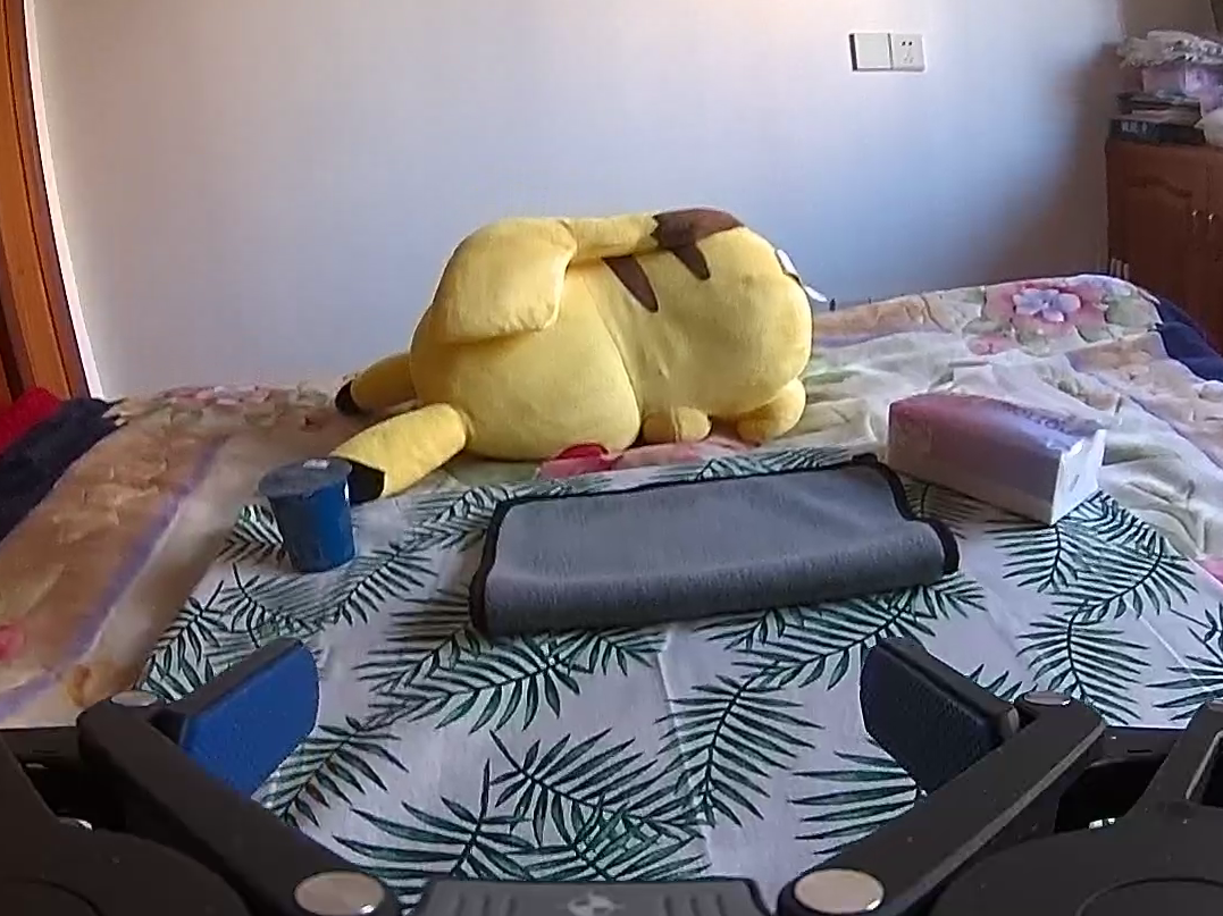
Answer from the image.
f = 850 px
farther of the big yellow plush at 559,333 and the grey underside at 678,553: big yellow plush
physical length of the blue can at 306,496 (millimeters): 77
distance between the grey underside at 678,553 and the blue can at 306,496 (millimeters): 245
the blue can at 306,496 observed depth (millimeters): 538
